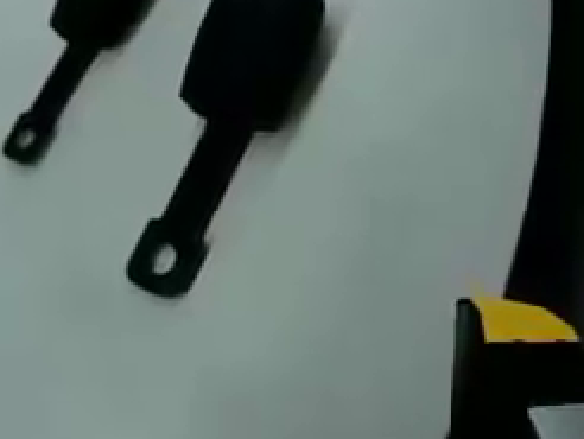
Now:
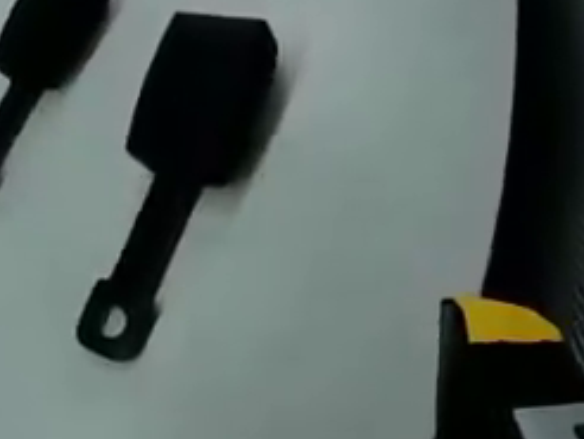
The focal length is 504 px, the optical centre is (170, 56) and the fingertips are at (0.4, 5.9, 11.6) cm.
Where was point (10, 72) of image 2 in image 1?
[67, 34]
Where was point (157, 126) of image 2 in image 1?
[209, 77]
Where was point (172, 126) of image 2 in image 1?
[223, 77]
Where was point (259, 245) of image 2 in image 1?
[308, 186]
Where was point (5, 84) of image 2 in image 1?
[62, 45]
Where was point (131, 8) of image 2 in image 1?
out of view
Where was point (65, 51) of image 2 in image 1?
[121, 13]
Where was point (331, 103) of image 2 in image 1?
[376, 58]
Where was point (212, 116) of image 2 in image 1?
[263, 62]
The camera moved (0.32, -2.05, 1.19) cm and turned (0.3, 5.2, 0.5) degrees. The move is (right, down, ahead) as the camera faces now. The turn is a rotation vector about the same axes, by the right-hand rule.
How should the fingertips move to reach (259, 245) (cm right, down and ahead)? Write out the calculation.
Same point in image 1: (308, 186)
Lens distortion: too large to triangulate
Estimated depth ≈ 18.5 cm
Right of the camera ≈ 3.5 cm
Down from the camera ≈ 7.4 cm
From the fingertips = (right, down, depth) − fingertips = (3.5, 7.4, 18.5) − (0.4, 5.9, 11.6) = (3.1, 1.5, 6.9) cm
Between the fingers? no
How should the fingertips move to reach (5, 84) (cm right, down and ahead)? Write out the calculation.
Same point in image 1: (62, 45)
Lens distortion: small
Corrected for the turn = (62, 45) rotated by (-0.3, -5.2, -0.5) degrees = (13, 49)
Shift in y = 49 − 84 = -35 px
Pixels from centre = 49 − 56 = -7 px
Depth = (focal length × move down − pixels from centre × move ahead) ÷ shift = (504 × (-2.05) − (-7) × 1.19) ÷ (-35) = (-1033.2 − (-8.33)) ÷ (-35) = -1024.87 ÷ (-35) = 29.3 cm
Right of the camera ≈ -10.0 cm
Down from the camera ≈ 1.6 cm
From the fingertips = (right, down, depth) − fingertips = (-10.0, 1.6, 29.3) − (0.4, 5.9, 11.6) = (-10.4, -4.3, 17.7) cm
Between the fingers? no
